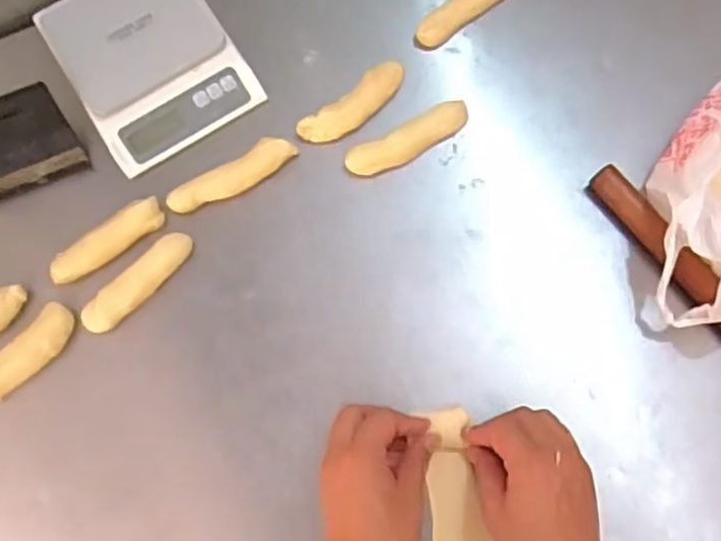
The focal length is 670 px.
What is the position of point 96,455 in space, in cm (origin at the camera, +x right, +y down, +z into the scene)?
(-22.3, 15.7, 58.3)

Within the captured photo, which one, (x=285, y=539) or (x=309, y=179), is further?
(x=309, y=179)

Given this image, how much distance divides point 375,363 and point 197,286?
172 millimetres

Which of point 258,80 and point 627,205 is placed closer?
point 627,205

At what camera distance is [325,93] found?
0.64 meters

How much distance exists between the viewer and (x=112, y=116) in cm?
62.3

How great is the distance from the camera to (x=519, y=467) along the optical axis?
1.570ft

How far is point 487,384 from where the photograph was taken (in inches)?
22.60

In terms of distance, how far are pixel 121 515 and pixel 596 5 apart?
2.094ft

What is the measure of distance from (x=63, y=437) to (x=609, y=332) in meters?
0.48

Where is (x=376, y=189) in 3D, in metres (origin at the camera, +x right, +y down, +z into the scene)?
(0.015, -0.074, 0.620)

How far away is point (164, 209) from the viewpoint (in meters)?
0.62

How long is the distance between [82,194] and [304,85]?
0.759 feet

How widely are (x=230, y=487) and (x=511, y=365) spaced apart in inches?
10.25

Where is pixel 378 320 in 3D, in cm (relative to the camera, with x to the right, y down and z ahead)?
(1.6, 4.4, 59.8)

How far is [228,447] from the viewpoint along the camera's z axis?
582 mm

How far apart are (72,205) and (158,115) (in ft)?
0.38

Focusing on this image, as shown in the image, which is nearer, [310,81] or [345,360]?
[345,360]

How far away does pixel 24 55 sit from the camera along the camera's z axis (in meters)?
0.67

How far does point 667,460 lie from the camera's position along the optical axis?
54.4cm

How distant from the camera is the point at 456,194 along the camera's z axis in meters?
0.62
